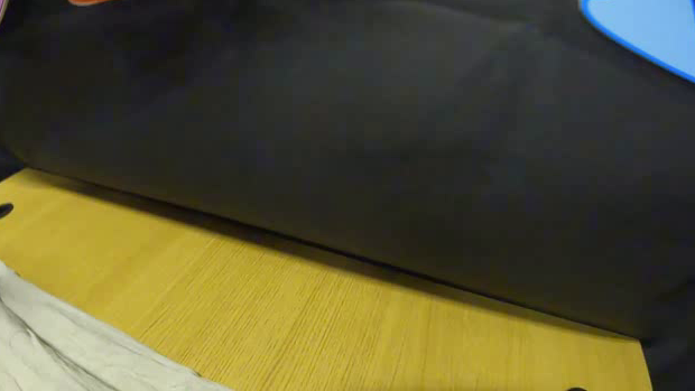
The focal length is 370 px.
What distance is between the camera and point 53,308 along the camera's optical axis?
25.1 centimetres

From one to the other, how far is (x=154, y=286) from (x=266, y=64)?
257 mm

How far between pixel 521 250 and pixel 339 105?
228 millimetres

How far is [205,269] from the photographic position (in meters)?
0.342

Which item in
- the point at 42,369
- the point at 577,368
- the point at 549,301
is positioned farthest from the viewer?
the point at 549,301

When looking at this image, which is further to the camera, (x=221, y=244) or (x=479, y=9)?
(x=221, y=244)

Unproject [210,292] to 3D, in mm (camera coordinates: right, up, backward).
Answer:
(-130, -100, -314)

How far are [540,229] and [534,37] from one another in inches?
7.82

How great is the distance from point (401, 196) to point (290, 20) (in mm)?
203

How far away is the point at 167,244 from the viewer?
1.205 feet

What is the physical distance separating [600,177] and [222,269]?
38.1cm

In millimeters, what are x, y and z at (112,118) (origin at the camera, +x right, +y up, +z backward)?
(-258, 114, -342)

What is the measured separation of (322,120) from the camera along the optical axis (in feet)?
1.025

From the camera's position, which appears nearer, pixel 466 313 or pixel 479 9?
pixel 479 9

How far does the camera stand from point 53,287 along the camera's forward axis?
0.919 feet

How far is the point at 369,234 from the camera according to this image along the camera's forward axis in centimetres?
35.2

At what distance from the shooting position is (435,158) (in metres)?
0.306

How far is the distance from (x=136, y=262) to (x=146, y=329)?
10.3 centimetres

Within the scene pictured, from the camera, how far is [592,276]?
0.321 meters

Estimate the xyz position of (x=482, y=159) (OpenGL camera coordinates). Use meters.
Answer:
(0.115, 0.039, -0.297)

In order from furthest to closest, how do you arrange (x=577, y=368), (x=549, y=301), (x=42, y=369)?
(x=549, y=301) → (x=577, y=368) → (x=42, y=369)

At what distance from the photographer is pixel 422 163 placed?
310 mm

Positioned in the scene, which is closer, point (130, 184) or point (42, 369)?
point (42, 369)
